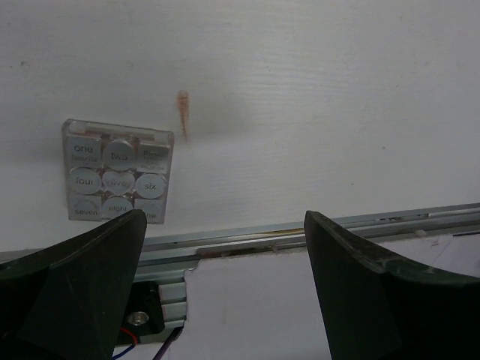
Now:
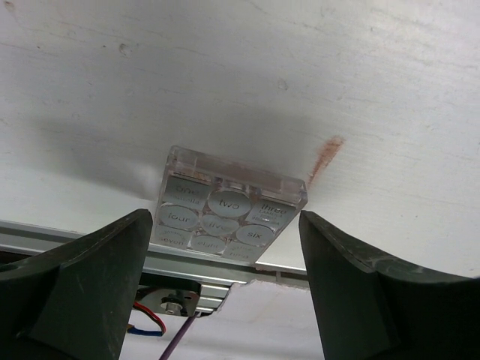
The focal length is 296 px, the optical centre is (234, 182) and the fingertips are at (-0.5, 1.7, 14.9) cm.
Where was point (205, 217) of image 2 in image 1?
[105, 175]
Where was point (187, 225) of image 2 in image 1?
[94, 188]
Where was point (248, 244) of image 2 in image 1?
[149, 199]
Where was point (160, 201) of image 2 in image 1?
[66, 167]
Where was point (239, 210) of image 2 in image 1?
[128, 160]
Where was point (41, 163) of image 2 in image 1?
out of view
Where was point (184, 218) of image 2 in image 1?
[89, 181]
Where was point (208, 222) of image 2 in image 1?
[110, 180]
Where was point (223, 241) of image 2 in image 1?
[129, 201]
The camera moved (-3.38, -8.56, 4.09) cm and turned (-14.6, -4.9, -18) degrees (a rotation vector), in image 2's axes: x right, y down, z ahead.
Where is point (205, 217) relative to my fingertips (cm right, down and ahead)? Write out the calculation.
Same point in image 1: (105, 175)
Lens distortion: small
Corrected for the turn = (105, 175) rotated by (14.6, 4.9, 18) degrees = (148, 63)
Disparity in y = 63 - 217 = -154 px
Pixels from centre = 63 - 182 = -119 px
Depth = (focal length * move down - pixels from centre * move ahead) / disparity = (296 * (-8.56) - (-119) * 4.09) / (-154) = (-2533.76 - (-486.71)) / (-154) = -2047.05 / (-154) = 13.3 cm
Right of the camera = (x - centre x) * depth / focal length = (205 - 234) * 13.3 / 296 = -1.3 cm
Down from the camera = (y - centre y) * depth / focal length = (217 - 182) * 13.3 / 296 = 1.6 cm
From the fingertips = (right, down, depth) - fingertips = (-1.3, 1.6, 13.3) - (-0.5, 1.7, 14.9) = (-0.8, -0.1, -1.6) cm
If I closed now, would that point be between the fingertips? maybe
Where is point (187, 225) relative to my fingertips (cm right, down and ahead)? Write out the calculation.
Same point in image 1: (94, 188)
Lens distortion: small
Corrected for the turn = (94, 188) rotated by (14.6, 4.9, 18) degrees = (135, 73)
Disparity in y = 73 - 225 = -152 px
Pixels from centre = 73 - 182 = -109 px
Depth = (focal length * move down - pixels from centre * move ahead) / disparity = (296 * (-8.56) - (-109) * 4.09) / (-152) = (-2533.76 - (-445.81)) / (-152) = -2087.95 / (-152) = 13.7 cm
Right of the camera = (x - centre x) * depth / focal length = (187 - 234) * 13.7 / 296 = -2.2 cm
Down from the camera = (y - centre y) * depth / focal length = (225 - 182) * 13.7 / 296 = 2.0 cm
From the fingertips = (right, down, depth) - fingertips = (-2.2, 2.0, 13.7) - (-0.5, 1.7, 14.9) = (-1.7, 0.3, -1.2) cm
If I closed now, would that point be between the fingertips? yes
